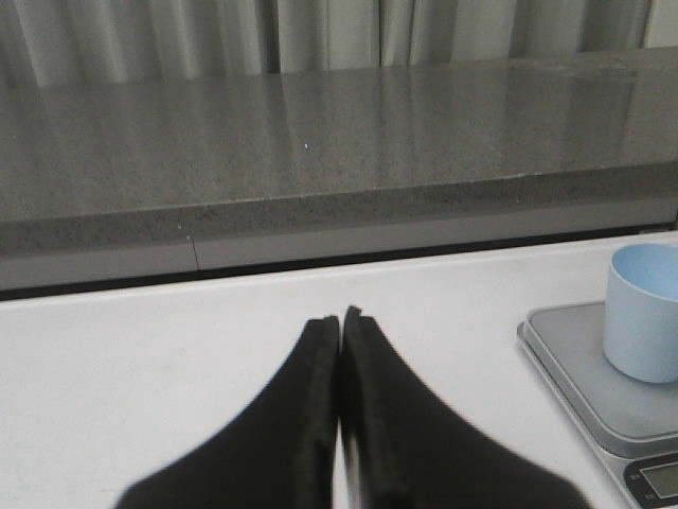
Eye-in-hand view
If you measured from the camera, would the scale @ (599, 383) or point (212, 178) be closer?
scale @ (599, 383)
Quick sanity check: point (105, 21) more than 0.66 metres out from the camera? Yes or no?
Yes.
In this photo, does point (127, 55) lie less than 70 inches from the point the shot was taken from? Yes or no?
Yes.
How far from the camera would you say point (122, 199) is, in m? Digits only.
0.573
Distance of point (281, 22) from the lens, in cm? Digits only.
104.7
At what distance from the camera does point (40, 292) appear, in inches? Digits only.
23.3
